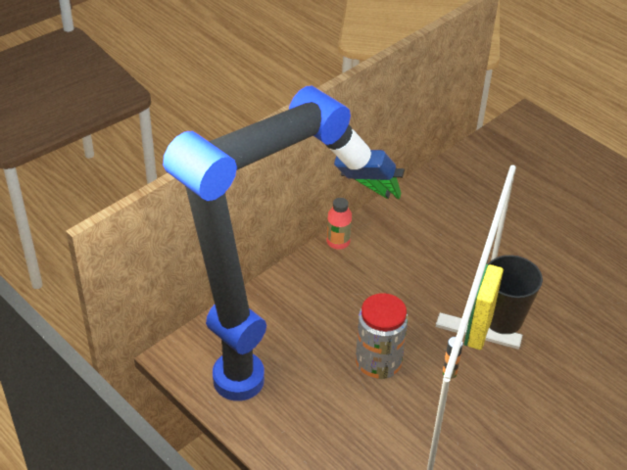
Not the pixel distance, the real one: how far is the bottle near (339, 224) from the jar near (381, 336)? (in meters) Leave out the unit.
0.34
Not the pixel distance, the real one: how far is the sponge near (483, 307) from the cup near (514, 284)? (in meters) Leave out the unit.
0.18
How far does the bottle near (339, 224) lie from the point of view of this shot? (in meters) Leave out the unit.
2.12
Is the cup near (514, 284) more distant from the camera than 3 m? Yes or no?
no
